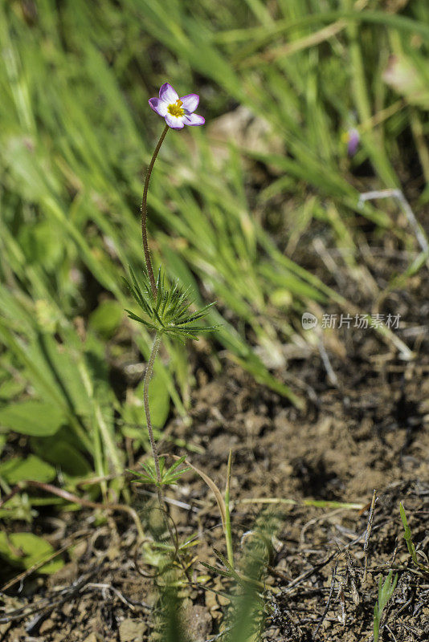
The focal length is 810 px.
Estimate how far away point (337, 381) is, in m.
0.282
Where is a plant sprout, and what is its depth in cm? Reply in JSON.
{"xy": [160, 294], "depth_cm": 19.6}
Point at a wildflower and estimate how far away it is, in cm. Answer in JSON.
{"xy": [177, 107], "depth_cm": 19.4}
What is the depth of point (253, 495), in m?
0.250
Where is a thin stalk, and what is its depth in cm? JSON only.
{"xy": [149, 430], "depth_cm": 21.0}
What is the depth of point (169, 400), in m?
0.279
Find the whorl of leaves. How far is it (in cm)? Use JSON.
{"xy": [166, 308], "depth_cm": 20.0}
